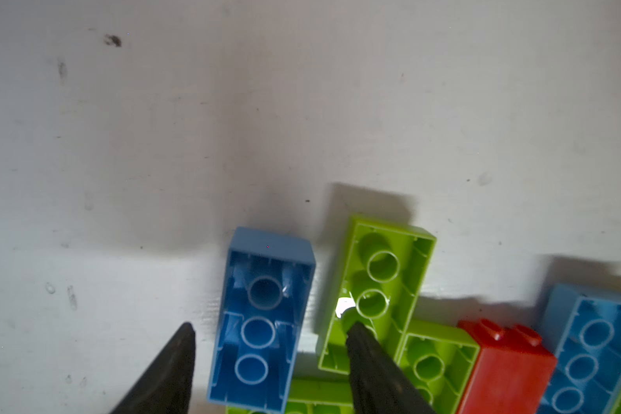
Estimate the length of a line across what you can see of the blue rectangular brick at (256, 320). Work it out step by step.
Actual span ~ 3.1 cm
Opposite edges: (220, 313), (301, 329)
Span in the image = sqrt((301 - 220)**2 + (329 - 313)**2) = 83 px
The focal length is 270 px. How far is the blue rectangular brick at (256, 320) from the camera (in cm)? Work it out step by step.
Depth = focal length * actual span / span in the image = 270 * 3.1 / 83 = 10.1 cm
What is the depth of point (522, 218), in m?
0.112
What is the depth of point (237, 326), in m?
0.107
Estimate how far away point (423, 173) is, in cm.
10.9
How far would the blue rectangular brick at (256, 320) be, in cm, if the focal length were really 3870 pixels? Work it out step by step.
Depth = focal length * actual span / span in the image = 3870 * 3.1 / 83 = 144.5 cm
